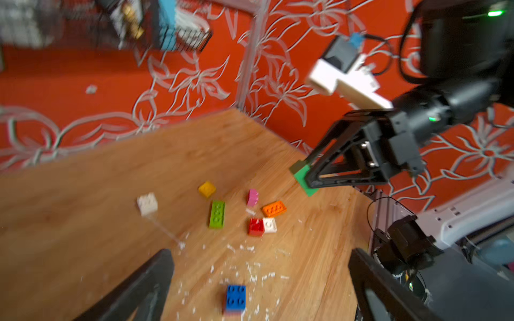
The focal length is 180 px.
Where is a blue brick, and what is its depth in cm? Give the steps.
Position in the image: (236, 297)
Opposite edges: (226, 299), (245, 299)
Span in pixels = 245 - 226 = 19 px
Real span: about 3.3 cm
Distance from the camera = focal length * real span / span in pixels = 180 * 3.3 / 19 = 31.3 cm
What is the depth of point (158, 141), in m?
0.57
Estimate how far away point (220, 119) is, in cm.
78.0
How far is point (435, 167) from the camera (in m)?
0.58
